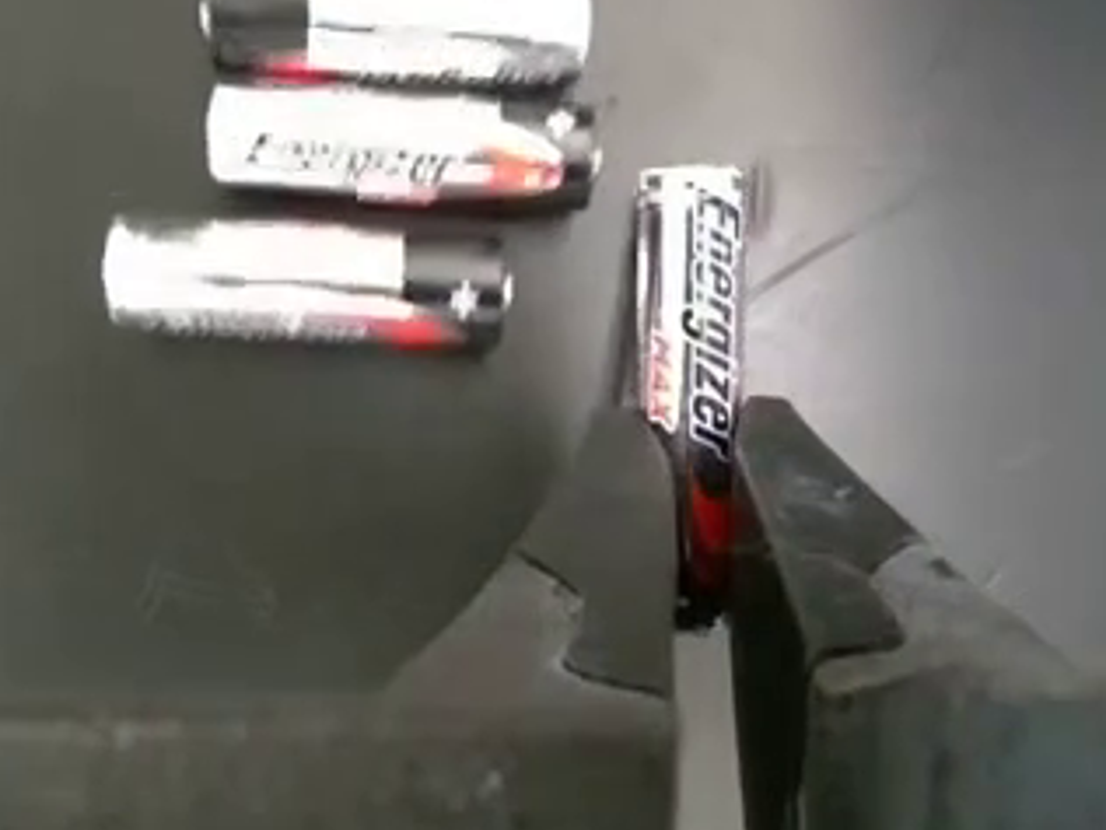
Okay, and how long is the dark Energizer battery seen at (257,281), in inches? Leave out the unit. -> 2
please estimate depth for the dark Energizer battery seen at (257,281)
(in inches) Leave out the unit. -> 6
